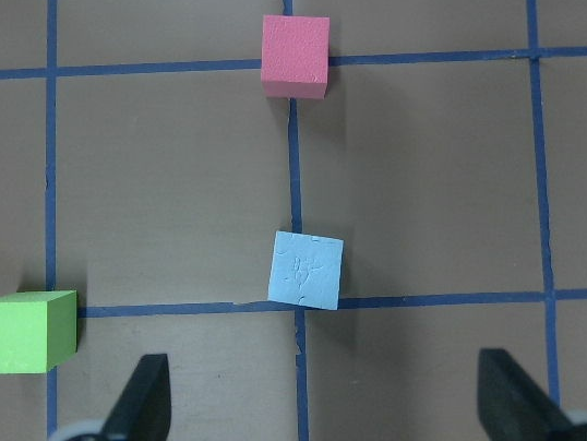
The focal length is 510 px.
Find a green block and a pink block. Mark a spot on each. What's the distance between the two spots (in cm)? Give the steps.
Green block: at (26, 330), depth ≈ 42.7 cm
Pink block: at (295, 55), depth ≈ 44.4 cm
Offset across the image ≈ 32.8 cm
Depth offset = 44.4 - 42.7 = 1.7 cm
Distance = sqrt(offset across the image^2 + depth offset^2) = sqrt(32.8^2 + 1.7^2) = 32.8 cm
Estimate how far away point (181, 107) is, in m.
0.503
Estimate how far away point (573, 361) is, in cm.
48.0
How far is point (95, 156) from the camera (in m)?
0.500
